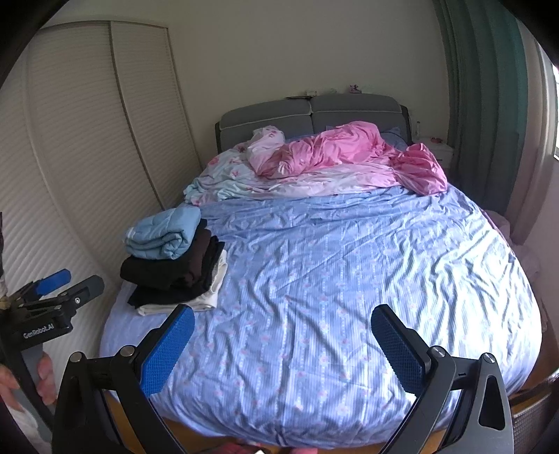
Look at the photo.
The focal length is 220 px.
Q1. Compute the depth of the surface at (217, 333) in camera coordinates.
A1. 545 mm.

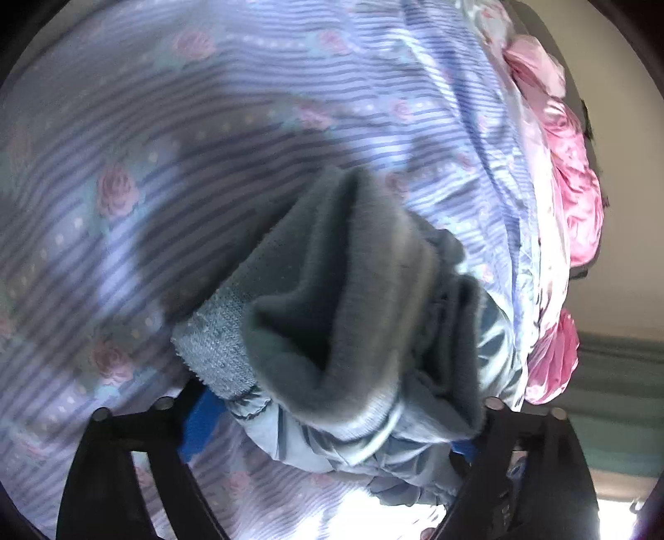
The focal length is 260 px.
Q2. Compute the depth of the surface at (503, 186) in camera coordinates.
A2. 235 mm.

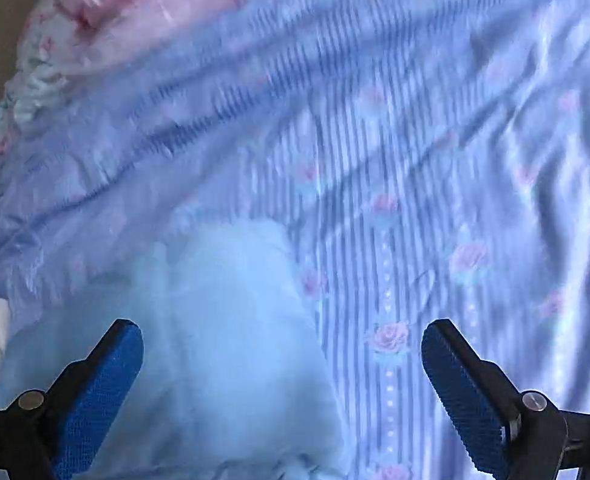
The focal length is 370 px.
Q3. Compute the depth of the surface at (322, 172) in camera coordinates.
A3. 267 mm.

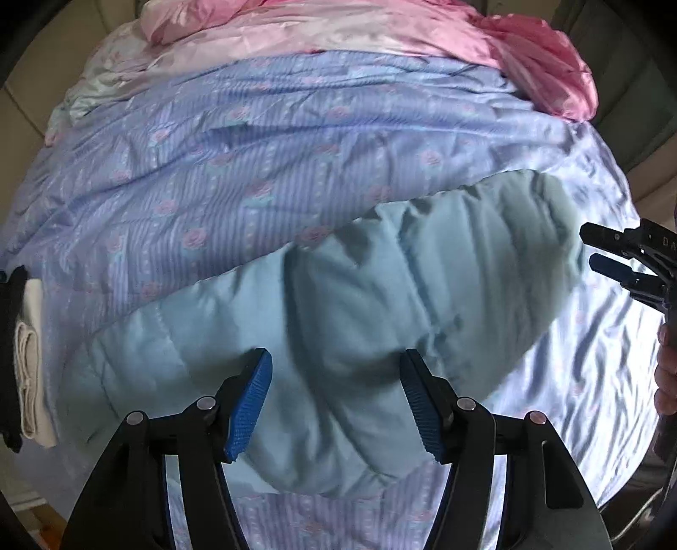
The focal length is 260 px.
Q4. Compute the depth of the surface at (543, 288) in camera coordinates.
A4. 123 mm.

